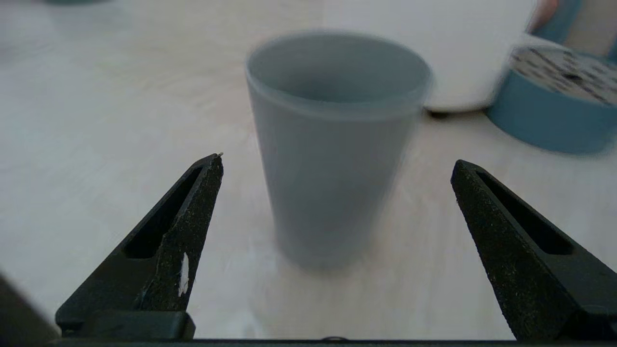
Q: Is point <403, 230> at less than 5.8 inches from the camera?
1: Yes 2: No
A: 2
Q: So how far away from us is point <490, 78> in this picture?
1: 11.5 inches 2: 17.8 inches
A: 1
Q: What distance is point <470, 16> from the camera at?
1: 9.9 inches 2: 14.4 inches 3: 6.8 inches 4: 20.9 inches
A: 1
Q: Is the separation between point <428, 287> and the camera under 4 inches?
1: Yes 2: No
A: 2
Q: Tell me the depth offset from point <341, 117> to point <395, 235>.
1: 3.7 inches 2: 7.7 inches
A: 1
